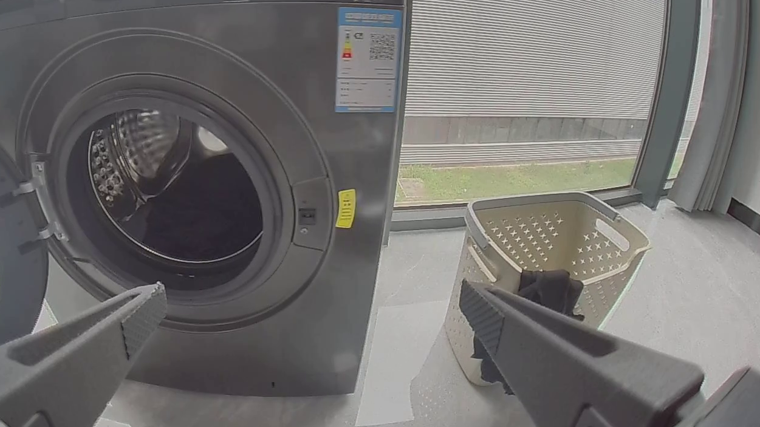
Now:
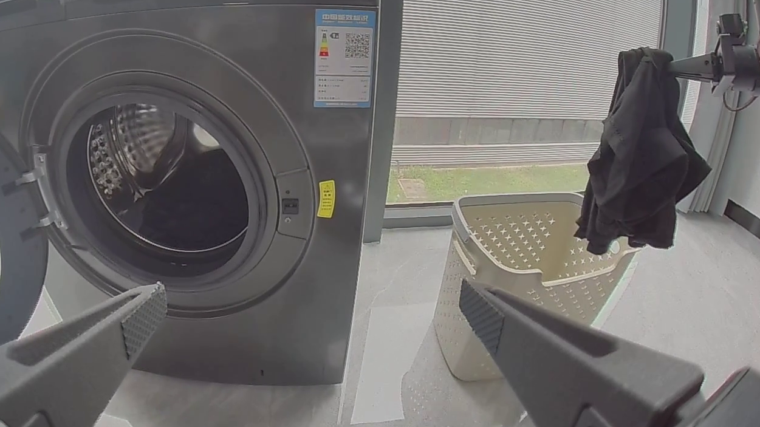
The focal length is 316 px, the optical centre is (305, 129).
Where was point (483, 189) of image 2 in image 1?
[488, 190]
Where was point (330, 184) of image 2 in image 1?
[350, 194]
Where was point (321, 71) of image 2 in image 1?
[344, 74]
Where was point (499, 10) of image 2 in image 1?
[505, 10]
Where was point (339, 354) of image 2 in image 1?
[351, 363]
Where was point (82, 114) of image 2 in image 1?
[83, 120]
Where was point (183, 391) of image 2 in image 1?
[190, 403]
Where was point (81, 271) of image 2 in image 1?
[83, 284]
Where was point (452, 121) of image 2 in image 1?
[458, 122]
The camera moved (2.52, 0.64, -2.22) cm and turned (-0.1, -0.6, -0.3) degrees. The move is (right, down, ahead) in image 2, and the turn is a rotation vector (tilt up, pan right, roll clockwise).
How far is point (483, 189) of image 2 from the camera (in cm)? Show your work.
In image 1: (488, 190)
Lens distortion: too large to triangulate
Depth ≈ 114.0 cm
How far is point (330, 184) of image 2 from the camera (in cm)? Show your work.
In image 1: (350, 194)
Lens distortion: small
With the camera's turn undone = (350, 194) rotated by (0.1, 0.6, 0.3) degrees = (353, 194)
Shift in x = 353 − 330 = 23 px
Pixels from centre = 353 − 305 = 48 px
Depth = (focal length × move right − pixels from centre × move ahead) / shift = (316 × 2.52 − 48 × (-2.22)) / 23 = (796.32 − (-106.56)) / 23 = 902.88 / 23 = 39.3 cm
